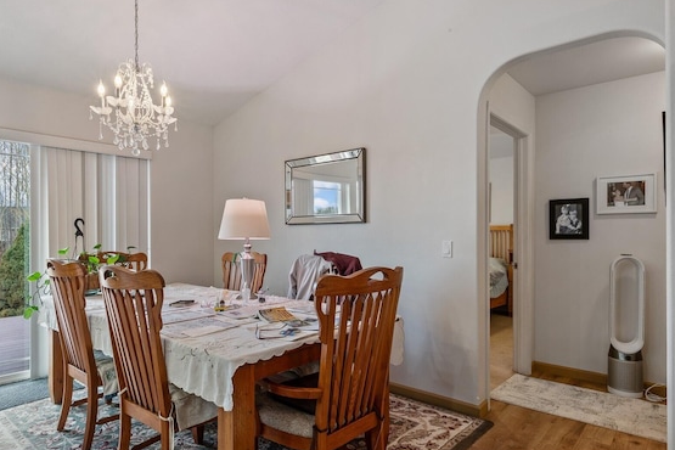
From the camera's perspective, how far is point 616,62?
123 inches

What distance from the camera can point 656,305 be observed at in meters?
3.26

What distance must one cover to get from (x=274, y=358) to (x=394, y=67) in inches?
94.4

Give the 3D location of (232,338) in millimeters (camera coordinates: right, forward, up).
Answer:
(-455, 1753, -493)

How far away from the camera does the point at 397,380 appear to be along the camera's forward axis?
314cm

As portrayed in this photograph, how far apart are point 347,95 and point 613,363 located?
2946mm

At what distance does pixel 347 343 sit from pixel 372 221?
1.77m

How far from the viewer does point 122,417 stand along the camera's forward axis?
1864 mm

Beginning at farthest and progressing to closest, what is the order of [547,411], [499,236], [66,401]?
[499,236]
[547,411]
[66,401]

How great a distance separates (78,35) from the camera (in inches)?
113

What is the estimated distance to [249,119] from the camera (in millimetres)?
4211

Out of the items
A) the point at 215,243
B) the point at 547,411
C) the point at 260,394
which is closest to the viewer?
the point at 260,394

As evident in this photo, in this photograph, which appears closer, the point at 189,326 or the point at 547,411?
the point at 189,326

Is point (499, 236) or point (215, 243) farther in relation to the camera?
point (499, 236)

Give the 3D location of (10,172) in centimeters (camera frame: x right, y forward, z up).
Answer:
(-269, 327, 43)

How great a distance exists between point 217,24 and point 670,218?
3.03 metres

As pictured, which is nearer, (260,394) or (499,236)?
(260,394)

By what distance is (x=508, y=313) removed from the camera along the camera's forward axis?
6.08 m

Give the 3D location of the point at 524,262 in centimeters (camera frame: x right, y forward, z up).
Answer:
(162, 366, -33)

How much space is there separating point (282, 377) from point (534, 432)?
164 cm

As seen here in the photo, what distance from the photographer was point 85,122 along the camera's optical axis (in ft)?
11.6

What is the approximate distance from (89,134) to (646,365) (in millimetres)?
4974

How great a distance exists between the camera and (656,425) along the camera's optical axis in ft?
8.75
